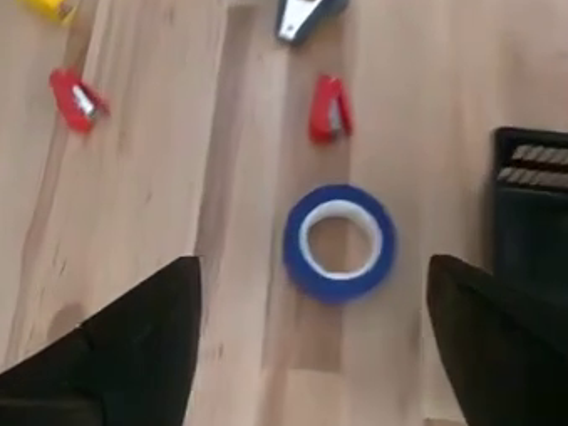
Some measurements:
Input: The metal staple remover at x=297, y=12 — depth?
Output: 34.4 cm
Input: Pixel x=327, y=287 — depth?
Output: 29.0 cm
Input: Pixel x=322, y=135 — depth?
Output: 32.9 cm
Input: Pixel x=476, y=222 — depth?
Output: 32.6 cm
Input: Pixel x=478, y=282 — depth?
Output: 9.2 cm
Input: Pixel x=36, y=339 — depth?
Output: 30.0 cm
